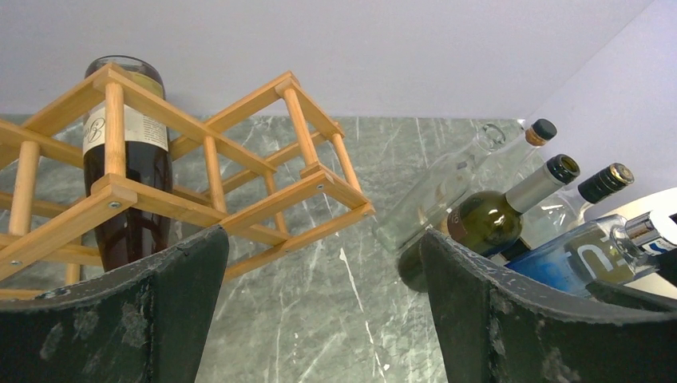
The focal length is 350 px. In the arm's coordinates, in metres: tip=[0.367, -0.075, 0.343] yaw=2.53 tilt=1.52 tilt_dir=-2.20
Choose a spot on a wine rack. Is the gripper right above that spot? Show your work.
Wine rack: at (48, 243)
Where the gripper would land: (245, 365)
Gap right in the picture ≈ -0.166 m
Gap up in the picture ≈ 0.040 m
Picture right, in the arm's axes = (cos(yaw), sin(yaw)) = (cos(2.53), sin(2.53)) = (-0.819, 0.574)
Picture up, in the arm's axes = (-sin(yaw), cos(yaw)) = (-0.574, -0.819)
Move = gap right · picture right + gap up · picture up = -0.166 · (-0.819, 0.574) + 0.040 · (-0.574, -0.819) = (0.113, -0.128) m
Goal = tip + move = (0.367, -0.075) + (0.113, -0.128) = (0.480, -0.203) m
Distance to move = √(0.113² + (-0.128)²) = 0.171 m
Lined up (within 0.02 m)? 0.171 ≥ 0.02, so no
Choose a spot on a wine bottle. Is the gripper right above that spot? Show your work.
Wine bottle: at (483, 223)
Where the gripper would land: (245, 365)
Gap right in the picture ≈ 0.225 m
Gap up in the picture ≈ 0.131 m
Picture right, in the arm's axes = (cos(yaw), sin(yaw)) = (cos(2.53), sin(2.53)) = (-0.819, 0.574)
Picture up, in the arm's axes = (-sin(yaw), cos(yaw)) = (-0.574, -0.819)
Move = gap right · picture right + gap up · picture up = 0.225 · (-0.819, 0.574) + 0.131 · (-0.574, -0.819) = (-0.259, 0.022) m
Goal = tip + move = (0.367, -0.075) + (-0.259, 0.022) = (0.108, -0.053) m
Distance to move = √((-0.259)² + 0.022²) = 0.260 m
Lined up (within 0.02 m)? 0.260 ≥ 0.02, so no
